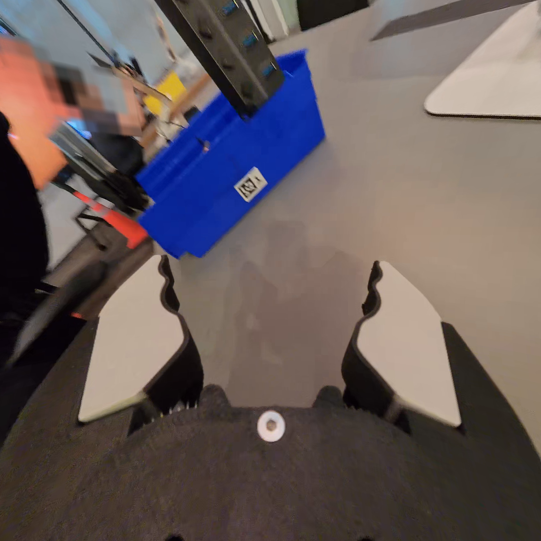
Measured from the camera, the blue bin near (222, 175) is 29.0 cm away.
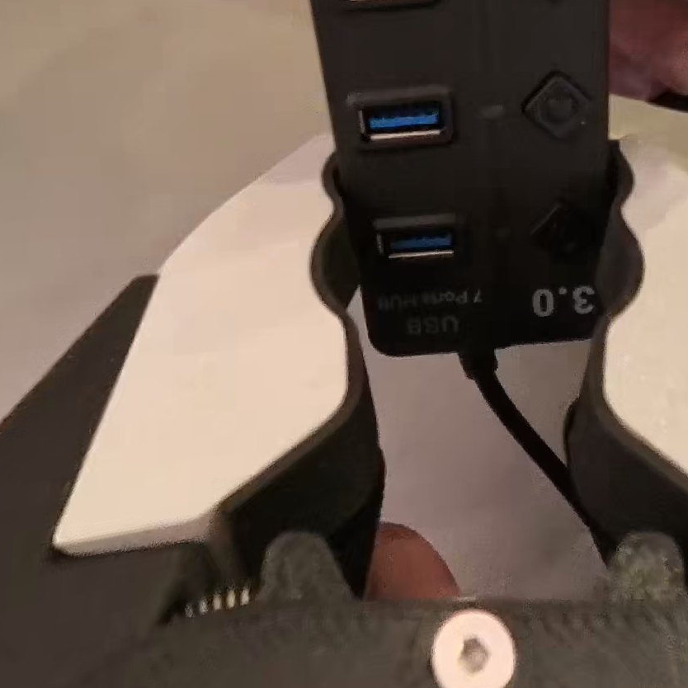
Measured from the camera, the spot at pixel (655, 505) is 6.8 cm away.
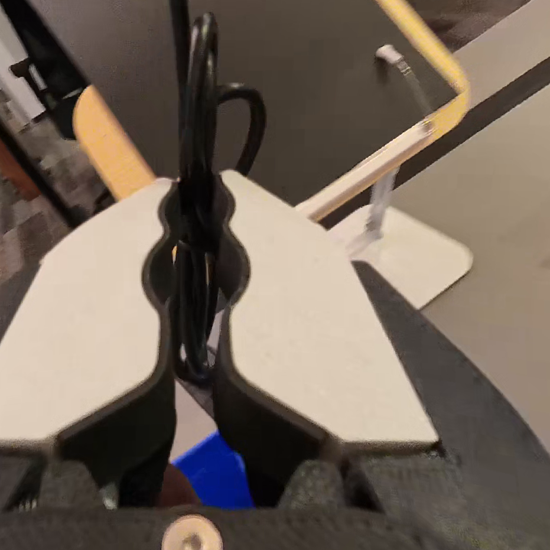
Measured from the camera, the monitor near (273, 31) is 45.7 cm away.
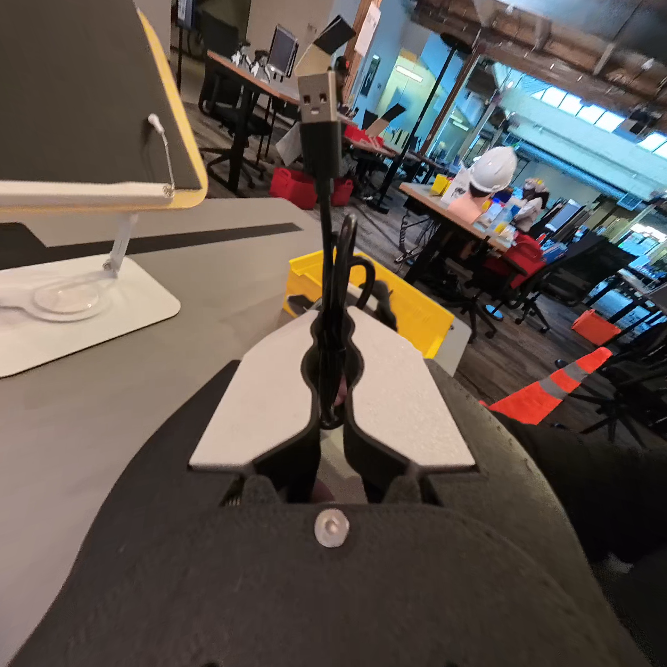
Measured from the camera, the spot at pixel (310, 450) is 7.2 cm away.
